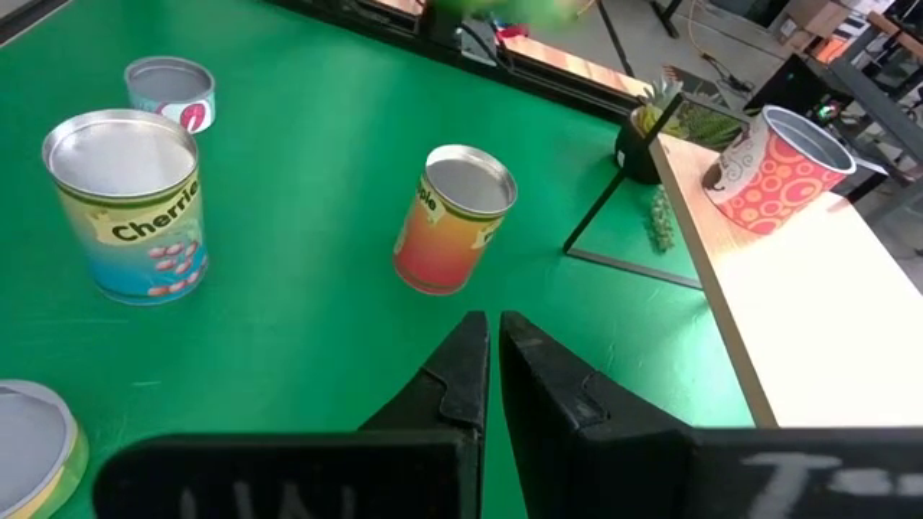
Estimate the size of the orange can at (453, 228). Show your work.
Real size ~ 11.7 cm
Edges: (430, 293), (481, 151)
Size in pixels = sqrt((481 - 430)**2 + (293 - 151)**2) = 151 px
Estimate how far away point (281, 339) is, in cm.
30.7
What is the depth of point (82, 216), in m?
0.232
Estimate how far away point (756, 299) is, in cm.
26.9
